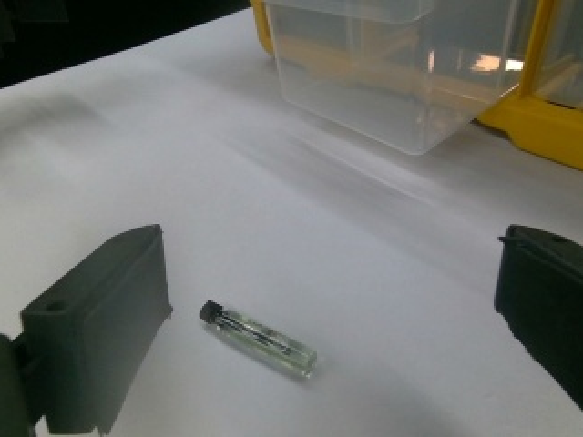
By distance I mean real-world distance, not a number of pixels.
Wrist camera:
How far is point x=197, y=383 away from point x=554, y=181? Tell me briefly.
The distance separating point x=197, y=383 and point x=554, y=181 is roughly 198 mm.

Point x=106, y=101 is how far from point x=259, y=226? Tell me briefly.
Point x=259, y=226 and point x=106, y=101 are 257 mm apart.

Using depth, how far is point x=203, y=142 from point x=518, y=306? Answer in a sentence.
A string stretched from point x=203, y=142 to point x=518, y=306 would measure 243 mm.

